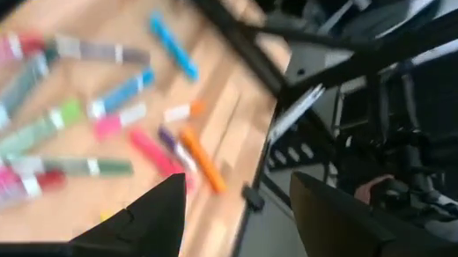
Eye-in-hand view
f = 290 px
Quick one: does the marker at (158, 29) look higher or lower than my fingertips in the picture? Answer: Higher
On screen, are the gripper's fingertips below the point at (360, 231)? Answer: Nope
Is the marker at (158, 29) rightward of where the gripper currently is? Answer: Nope
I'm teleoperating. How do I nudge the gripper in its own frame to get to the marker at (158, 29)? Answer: 10.4 centimetres left, 6.3 centimetres up and 40.5 centimetres forward
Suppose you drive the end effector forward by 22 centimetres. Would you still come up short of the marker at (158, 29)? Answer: Yep
